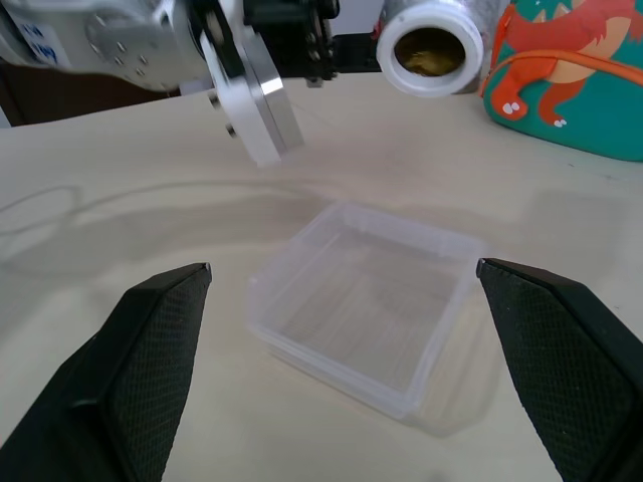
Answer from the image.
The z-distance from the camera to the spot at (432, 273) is 28.5 cm.
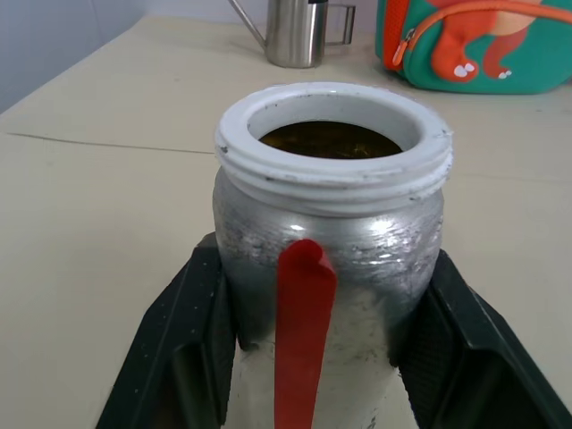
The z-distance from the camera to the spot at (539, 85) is 39.2 cm.
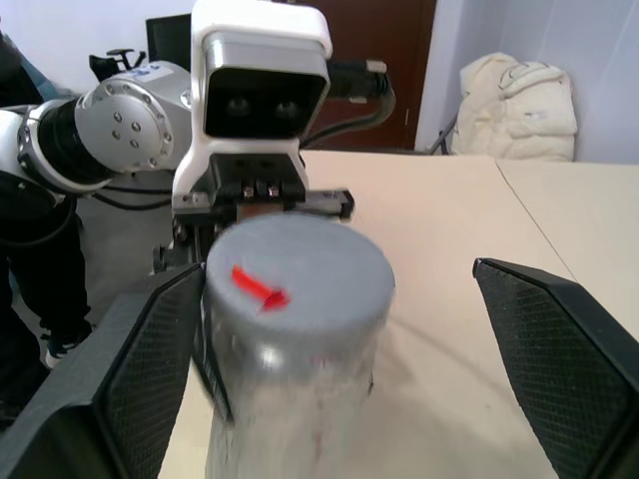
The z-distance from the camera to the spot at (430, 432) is 24.8 cm.
